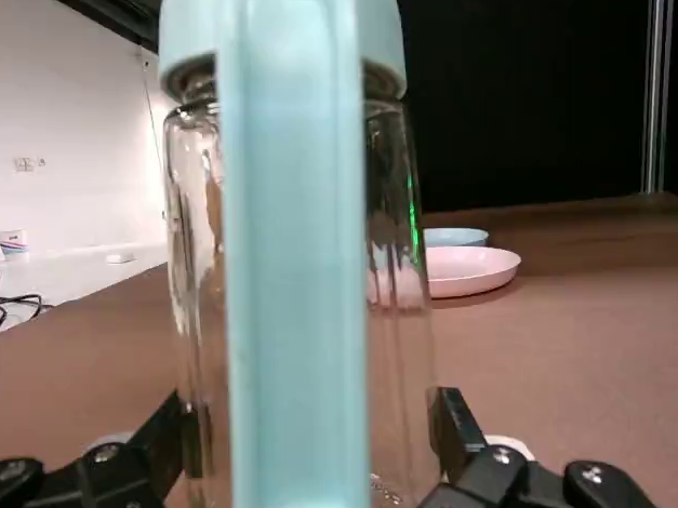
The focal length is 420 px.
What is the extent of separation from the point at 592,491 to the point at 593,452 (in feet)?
0.393

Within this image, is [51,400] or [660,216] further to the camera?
[660,216]

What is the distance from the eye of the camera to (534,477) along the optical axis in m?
0.094

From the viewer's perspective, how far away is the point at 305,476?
0.084 metres

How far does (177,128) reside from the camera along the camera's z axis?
0.358 ft

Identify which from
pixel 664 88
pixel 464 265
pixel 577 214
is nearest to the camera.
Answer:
pixel 464 265

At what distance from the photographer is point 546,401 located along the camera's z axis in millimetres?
223

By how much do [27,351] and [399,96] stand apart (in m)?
0.434

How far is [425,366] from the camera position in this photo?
142 mm

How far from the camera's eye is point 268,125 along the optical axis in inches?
3.40

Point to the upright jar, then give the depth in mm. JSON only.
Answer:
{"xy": [400, 319], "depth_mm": 126}

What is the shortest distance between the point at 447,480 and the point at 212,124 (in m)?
0.117

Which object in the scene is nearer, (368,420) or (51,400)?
(368,420)

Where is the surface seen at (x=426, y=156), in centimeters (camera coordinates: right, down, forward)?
(24.8, -27.8, 119.2)

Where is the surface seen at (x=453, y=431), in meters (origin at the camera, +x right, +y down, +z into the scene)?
(0.031, 0.048, 0.112)

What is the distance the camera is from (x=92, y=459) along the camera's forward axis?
3.76 inches

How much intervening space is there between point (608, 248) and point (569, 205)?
21.15 inches

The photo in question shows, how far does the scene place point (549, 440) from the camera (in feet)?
0.627
